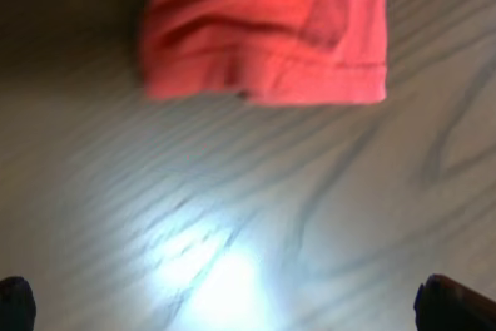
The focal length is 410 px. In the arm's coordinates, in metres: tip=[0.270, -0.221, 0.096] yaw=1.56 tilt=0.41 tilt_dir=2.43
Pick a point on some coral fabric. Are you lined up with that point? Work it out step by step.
Coral fabric: pixel (264, 26)
Where the gripper would land: (166, 192)
Error right in the image ≈ 0.045 m
Error up in the image ≈ 0.077 m
Image right, in the arm's axes = (cos(yaw), sin(yaw)) = (cos(1.56), sin(1.56)) = (0.011, 1.000)
Image up, in the arm's axes = (-sin(yaw), cos(yaw)) = (-1.000, 0.011)
Move = error right × image right + error up × image up = 0.045 × (0.011, 1.000) + 0.077 × (-1.000, 0.011) = (-0.077, 0.046) m
Goal = tip + move = (0.270, -0.221) + (-0.077, 0.046) = (0.193, -0.175) m
Distance to move = √((-0.077)² + 0.046²) = 0.090 m
Lined up (within 0.02 m)? 0.090 ≥ 0.02, so no
